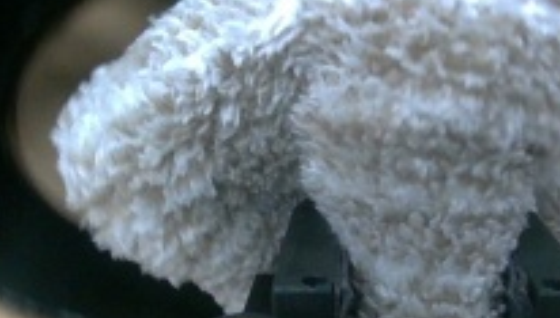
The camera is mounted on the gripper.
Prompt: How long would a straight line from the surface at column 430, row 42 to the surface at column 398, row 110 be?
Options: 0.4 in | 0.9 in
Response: 0.4 in

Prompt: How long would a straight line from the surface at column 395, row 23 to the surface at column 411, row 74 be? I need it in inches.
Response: 0.3 in

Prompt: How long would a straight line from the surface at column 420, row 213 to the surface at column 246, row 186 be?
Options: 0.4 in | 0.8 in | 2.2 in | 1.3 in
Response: 1.3 in

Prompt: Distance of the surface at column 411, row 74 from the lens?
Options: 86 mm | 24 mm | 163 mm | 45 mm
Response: 86 mm

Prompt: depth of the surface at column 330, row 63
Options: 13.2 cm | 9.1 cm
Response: 9.1 cm

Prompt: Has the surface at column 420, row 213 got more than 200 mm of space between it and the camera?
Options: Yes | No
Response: No

